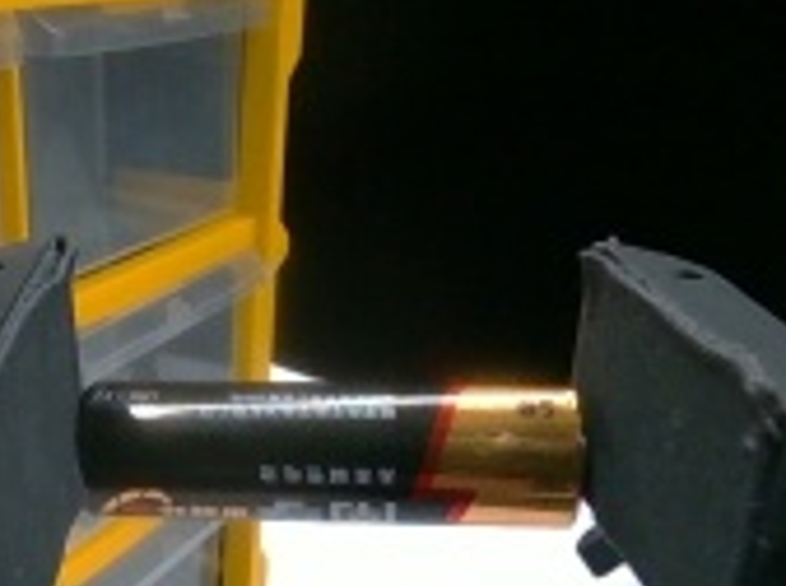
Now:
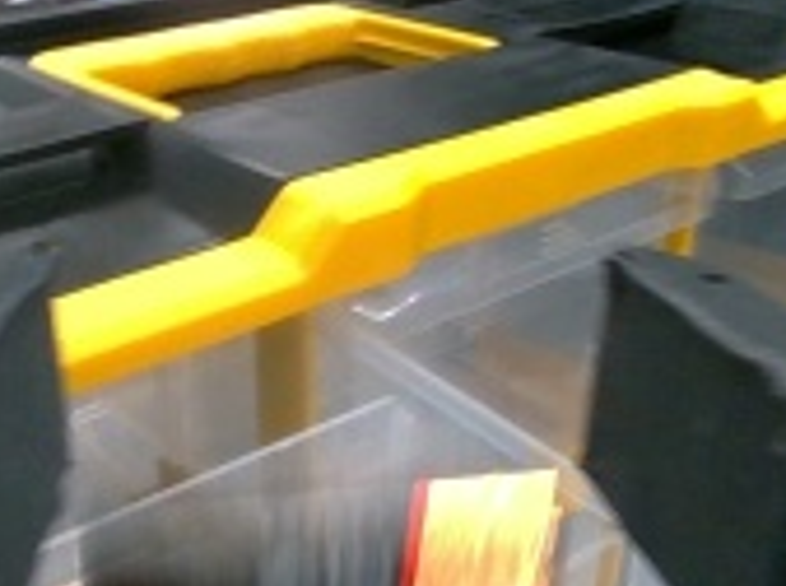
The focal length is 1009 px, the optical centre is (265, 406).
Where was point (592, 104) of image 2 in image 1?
out of view
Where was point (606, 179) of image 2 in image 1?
out of view
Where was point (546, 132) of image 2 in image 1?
out of view
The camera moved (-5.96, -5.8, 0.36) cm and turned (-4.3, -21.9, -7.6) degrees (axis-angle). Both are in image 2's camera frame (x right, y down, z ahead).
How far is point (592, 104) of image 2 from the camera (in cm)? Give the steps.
Same point in image 1: out of view, so can't triangulate
Estimated depth ≈ 21.9 cm
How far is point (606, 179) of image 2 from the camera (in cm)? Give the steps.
Same point in image 1: out of view, so can't triangulate
Estimated depth ≈ 21.6 cm
